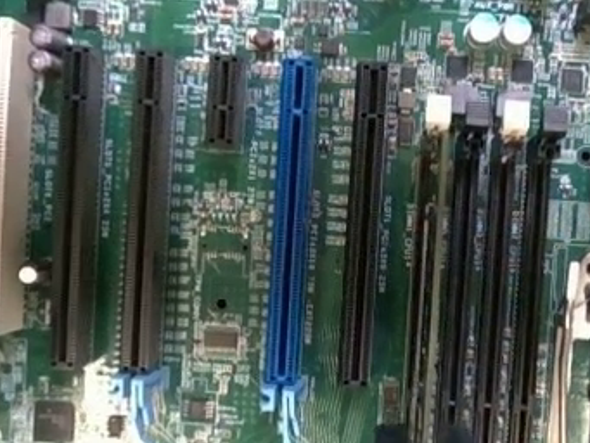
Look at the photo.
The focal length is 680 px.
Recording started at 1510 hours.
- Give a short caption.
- Expansion and memory slots on a motherboard
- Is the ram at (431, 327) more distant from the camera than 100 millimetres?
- Yes
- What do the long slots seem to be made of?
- Mostly plastic
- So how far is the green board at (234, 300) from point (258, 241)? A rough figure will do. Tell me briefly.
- It's about 18 millimetres.
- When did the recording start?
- 1510 hours
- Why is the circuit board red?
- The circuit board is green, not red.
